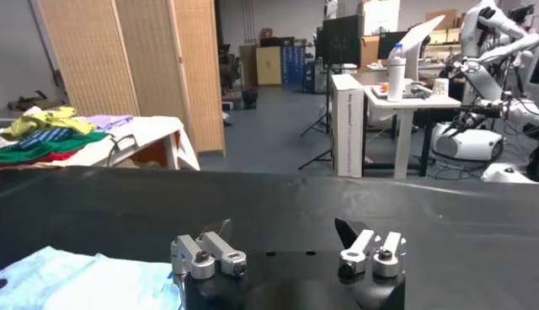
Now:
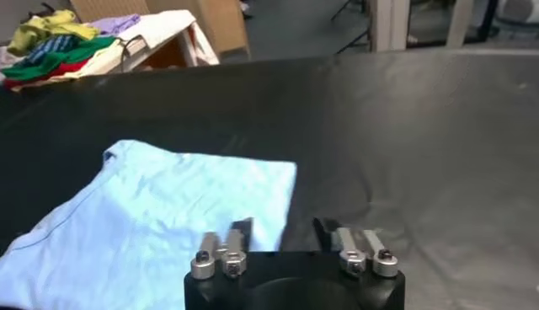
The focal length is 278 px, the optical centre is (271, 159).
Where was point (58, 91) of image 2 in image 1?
[42, 177]
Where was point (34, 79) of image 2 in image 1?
[18, 163]
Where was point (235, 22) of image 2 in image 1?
[216, 128]
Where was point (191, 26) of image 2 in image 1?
[178, 131]
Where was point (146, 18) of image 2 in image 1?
[138, 119]
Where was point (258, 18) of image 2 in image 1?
[236, 126]
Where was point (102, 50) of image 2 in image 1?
[93, 143]
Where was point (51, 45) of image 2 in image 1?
[47, 135]
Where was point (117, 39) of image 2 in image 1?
[109, 135]
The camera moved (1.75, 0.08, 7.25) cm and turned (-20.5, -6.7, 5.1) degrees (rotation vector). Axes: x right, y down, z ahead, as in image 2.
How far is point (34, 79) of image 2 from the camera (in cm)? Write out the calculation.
In image 1: (18, 163)
Lens distortion: small
With the camera's turn undone = (18, 163) rotated by (20.5, 6.7, -5.1) degrees = (60, 85)
Shift in x = 60 - 34 = 26 px
Pixels from centre = 60 - 271 = -211 px
Depth = (focal length * move right - pixels from centre * move ahead) / shift = (278 * 1.75 - (-211) * 7.25) / 26 = (486.5 - (-1529.75)) / 26 = 2016.25 / 26 = 77.5 cm
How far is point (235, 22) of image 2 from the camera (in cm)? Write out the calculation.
In image 1: (216, 128)
Lens distortion: small
With the camera's turn undone = (216, 128) rotated by (20.5, 6.7, -5.1) degrees = (238, 24)
Shift in x = 238 - 235 = 3 px, too small to triangulate
Depth: about 247.8 cm
